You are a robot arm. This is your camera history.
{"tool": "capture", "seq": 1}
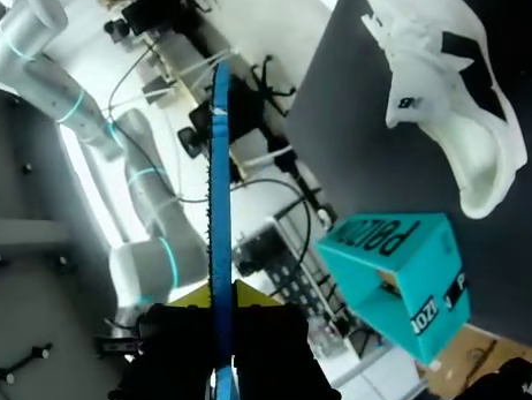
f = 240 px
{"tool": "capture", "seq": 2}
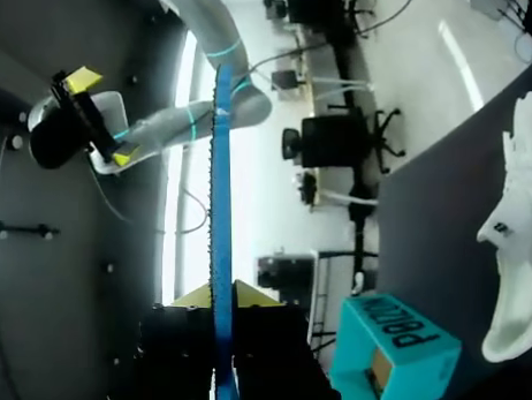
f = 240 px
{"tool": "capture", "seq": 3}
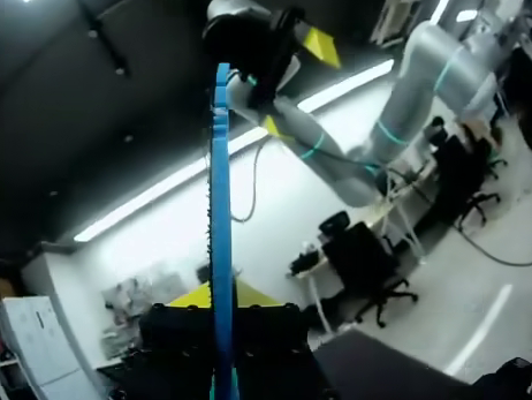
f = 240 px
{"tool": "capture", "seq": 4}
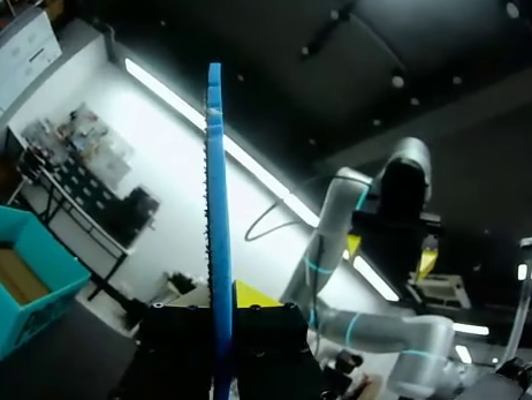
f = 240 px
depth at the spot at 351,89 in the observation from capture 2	2.8 meters.
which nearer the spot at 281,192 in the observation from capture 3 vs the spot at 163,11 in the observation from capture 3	The spot at 163,11 in the observation from capture 3.
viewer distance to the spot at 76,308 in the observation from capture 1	2.0 meters.
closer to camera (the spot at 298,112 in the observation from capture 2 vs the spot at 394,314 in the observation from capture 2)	The spot at 394,314 in the observation from capture 2.
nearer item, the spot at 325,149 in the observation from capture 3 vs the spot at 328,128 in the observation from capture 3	The spot at 325,149 in the observation from capture 3.
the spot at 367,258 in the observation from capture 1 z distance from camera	0.4 meters.
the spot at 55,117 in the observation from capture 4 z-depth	2.3 meters.
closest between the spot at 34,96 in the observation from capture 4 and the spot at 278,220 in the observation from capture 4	The spot at 34,96 in the observation from capture 4.
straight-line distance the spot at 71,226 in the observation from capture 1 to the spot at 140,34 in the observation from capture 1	2.7 meters.
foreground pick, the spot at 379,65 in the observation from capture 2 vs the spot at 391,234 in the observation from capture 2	The spot at 391,234 in the observation from capture 2.
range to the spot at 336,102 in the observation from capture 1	0.5 meters.
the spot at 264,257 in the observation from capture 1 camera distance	2.7 meters.
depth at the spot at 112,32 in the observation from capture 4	2.3 meters.
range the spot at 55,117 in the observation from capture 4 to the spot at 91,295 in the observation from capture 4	2.5 meters.
